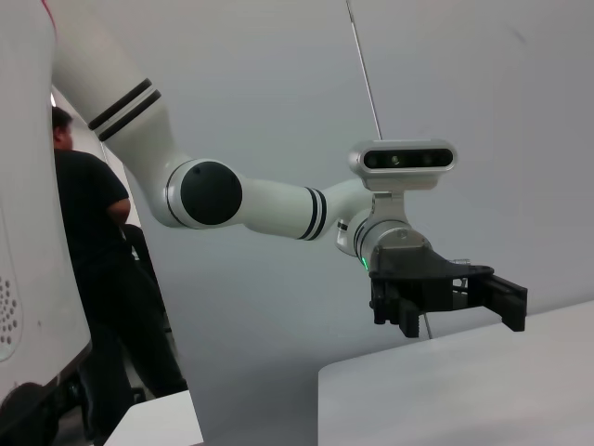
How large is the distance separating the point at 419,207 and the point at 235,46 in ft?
1.256

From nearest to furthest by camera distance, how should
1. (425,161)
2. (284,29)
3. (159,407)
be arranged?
(425,161)
(284,29)
(159,407)

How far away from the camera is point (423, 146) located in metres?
0.531

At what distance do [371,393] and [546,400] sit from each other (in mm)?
228

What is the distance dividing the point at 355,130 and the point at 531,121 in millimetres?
271

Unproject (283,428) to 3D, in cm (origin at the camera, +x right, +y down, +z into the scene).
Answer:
(-3.3, 34.2, 94.6)

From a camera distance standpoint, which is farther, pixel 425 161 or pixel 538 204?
pixel 538 204

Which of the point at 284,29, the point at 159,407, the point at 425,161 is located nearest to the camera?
the point at 425,161

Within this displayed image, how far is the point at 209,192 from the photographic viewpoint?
21.14 inches

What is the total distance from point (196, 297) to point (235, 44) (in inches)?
16.13

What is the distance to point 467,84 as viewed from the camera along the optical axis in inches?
34.48

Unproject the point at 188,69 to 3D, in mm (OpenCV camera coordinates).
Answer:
(-178, -241, 877)

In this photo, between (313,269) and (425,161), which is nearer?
(425,161)

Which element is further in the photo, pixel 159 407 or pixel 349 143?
pixel 159 407

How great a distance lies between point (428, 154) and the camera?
0.530 metres

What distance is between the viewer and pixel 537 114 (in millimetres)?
880

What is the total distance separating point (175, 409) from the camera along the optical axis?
107.8 centimetres

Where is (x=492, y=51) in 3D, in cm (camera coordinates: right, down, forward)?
(29.0, -26.5, 87.0)

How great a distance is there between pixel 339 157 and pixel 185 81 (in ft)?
0.881

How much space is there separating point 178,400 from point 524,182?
763mm

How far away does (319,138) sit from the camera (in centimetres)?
89.1

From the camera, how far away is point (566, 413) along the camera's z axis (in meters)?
0.594

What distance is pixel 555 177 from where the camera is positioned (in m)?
0.890
